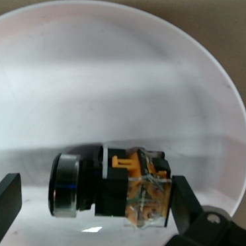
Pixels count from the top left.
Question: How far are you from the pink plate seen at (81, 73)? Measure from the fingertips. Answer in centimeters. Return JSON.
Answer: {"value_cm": 7.1}

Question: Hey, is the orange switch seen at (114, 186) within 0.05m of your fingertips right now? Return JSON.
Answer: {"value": true}

